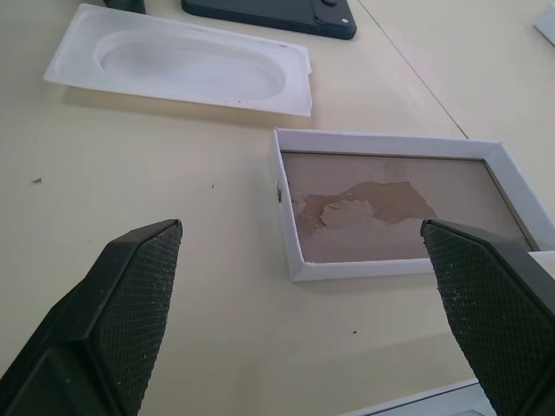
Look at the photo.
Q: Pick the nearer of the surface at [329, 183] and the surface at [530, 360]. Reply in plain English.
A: The surface at [530, 360] sits closer.
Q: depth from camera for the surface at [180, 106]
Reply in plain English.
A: The depth is 23.6 centimetres.
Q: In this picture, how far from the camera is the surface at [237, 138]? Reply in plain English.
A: The surface at [237, 138] sits about 23.2 centimetres away.
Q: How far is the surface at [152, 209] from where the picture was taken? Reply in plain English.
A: Roughly 18.6 centimetres.
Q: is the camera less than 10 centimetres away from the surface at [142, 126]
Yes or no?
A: No
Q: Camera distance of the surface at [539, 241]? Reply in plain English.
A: 24.1 centimetres from the camera.
